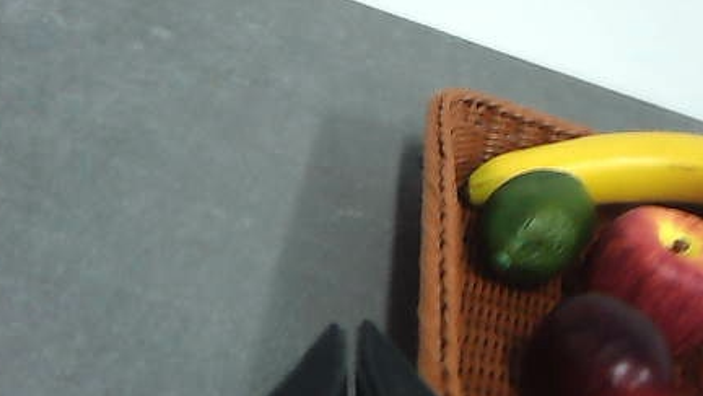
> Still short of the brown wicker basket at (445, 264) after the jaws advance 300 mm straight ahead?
no
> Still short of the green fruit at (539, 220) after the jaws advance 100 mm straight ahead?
yes
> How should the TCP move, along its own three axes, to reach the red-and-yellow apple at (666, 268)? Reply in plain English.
The fingertips will meet the red-and-yellow apple at (666, 268) after a gripper-frame move of 0.148 m right, 0.098 m down and 0.209 m forward.
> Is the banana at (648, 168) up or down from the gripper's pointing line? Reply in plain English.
In the gripper frame, the vertical direction toward the banana at (648, 168) is down.
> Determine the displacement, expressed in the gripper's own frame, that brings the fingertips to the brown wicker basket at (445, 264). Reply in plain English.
In the end effector's own frame, reaching the brown wicker basket at (445, 264) takes a move of 0.039 m right, 0.079 m down and 0.177 m forward.
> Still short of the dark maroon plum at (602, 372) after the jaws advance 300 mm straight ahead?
no
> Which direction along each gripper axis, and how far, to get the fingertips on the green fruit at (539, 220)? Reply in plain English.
In the end effector's own frame, reaching the green fruit at (539, 220) takes a move of 0.095 m right, 0.088 m down and 0.242 m forward.
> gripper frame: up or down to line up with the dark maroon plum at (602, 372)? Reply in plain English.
In the gripper's frame, the vertical direction toward the dark maroon plum at (602, 372) is down.
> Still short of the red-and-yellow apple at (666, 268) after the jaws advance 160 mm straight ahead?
yes
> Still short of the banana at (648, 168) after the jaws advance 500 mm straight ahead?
no
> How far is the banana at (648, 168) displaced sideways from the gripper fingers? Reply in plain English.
Compared with the fingertips, the banana at (648, 168) sits off to the side by 0.174 m right.
